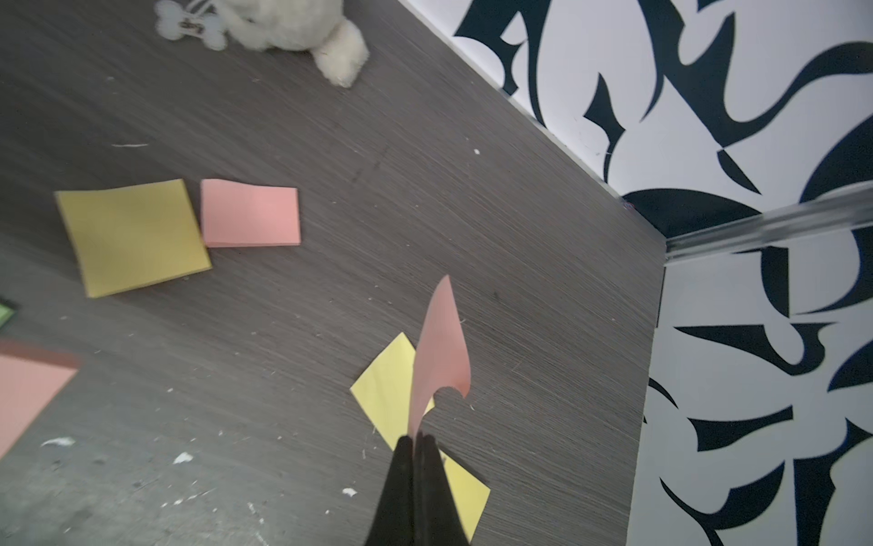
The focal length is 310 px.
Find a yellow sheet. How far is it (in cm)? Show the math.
Location: (132, 228)
Edges: (122, 187), (148, 285)
Span in the image = √((148 - 122)² + (285 - 187)²) = 101 px
Actual span ≈ 7.5 cm
Depth = focal length · actual span / span in the image = 310 · 7.5 / 101 = 23.0 cm
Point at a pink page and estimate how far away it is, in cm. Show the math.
Location: (250, 214)
Edges: (249, 184), (251, 245)
Span in the image = √((251 - 249)² + (245 - 184)²) = 61 px
Actual span ≈ 5.1 cm
Depth = focal length · actual span / span in the image = 310 · 5.1 / 61 = 25.9 cm
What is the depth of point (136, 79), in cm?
26.5
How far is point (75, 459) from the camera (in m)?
0.212
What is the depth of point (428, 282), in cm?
34.3
